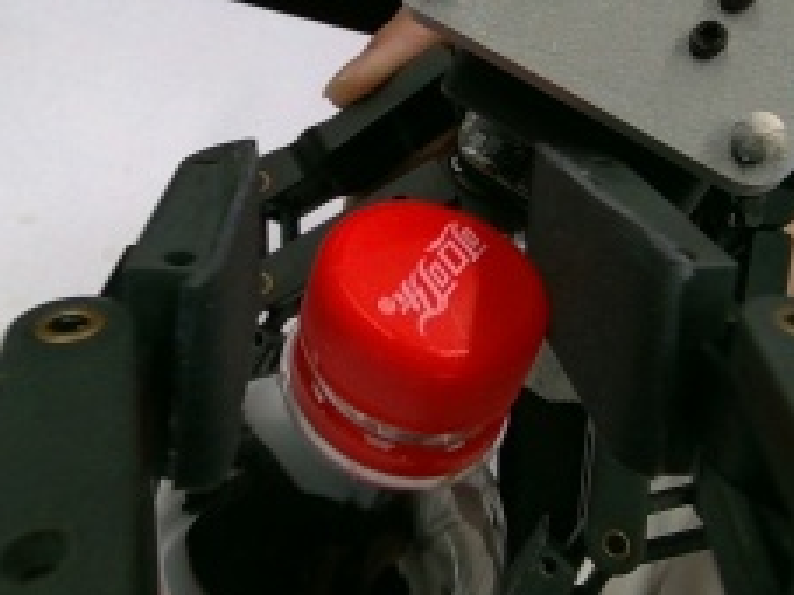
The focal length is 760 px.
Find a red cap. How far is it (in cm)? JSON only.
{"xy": [414, 344], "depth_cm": 9.5}
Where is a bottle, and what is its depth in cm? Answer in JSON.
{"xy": [355, 519], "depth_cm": 13.7}
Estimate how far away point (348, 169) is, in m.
0.17
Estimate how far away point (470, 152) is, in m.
0.16
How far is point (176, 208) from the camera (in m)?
0.09
